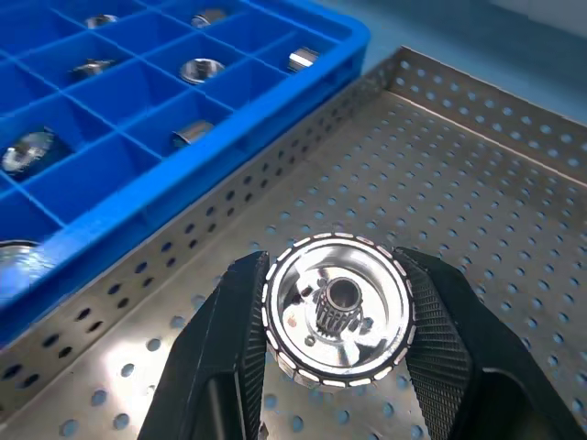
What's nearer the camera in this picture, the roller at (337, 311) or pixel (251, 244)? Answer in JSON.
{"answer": "roller at (337, 311)"}
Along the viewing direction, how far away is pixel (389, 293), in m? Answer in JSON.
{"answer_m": 0.088}
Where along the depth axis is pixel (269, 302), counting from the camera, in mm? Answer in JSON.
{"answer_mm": 86}
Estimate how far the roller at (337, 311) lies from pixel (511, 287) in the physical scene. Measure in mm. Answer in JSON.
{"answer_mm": 211}
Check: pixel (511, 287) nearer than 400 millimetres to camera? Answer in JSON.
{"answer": true}
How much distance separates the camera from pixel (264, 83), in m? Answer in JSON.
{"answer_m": 0.288}
